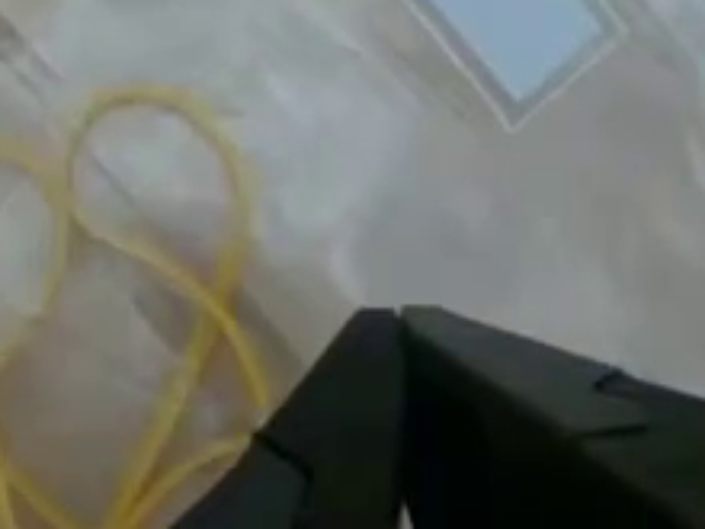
Tell me the distance from the camera to the spot at column 84, row 290.
=> 0.145 m
is the camera less than 0.11 m away from the spot at column 469, row 139
=> No
Give me the depth of the spot at column 360, row 267.
=> 0.153 m
How far is the spot at column 197, row 171 from the spot at column 306, row 91?
=> 0.020 m
Is the spot at column 197, row 171 more distant from the camera than 0.3 m?
=> No
Is the spot at column 306, row 91 more distant from the camera than 0.08 m?
=> Yes
